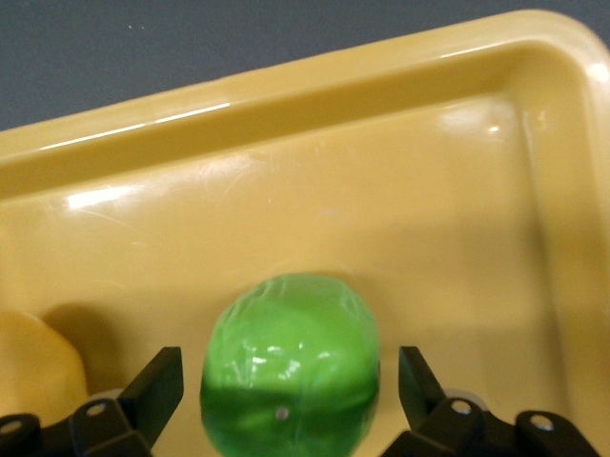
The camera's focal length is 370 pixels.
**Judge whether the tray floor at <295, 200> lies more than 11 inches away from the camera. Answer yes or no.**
no

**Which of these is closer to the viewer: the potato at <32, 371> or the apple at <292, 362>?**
the apple

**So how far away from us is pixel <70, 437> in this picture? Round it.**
4 inches

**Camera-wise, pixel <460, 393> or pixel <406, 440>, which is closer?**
pixel <406, 440>

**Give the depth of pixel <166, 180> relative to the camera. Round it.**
7 inches

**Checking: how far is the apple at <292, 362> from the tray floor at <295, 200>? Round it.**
3 inches

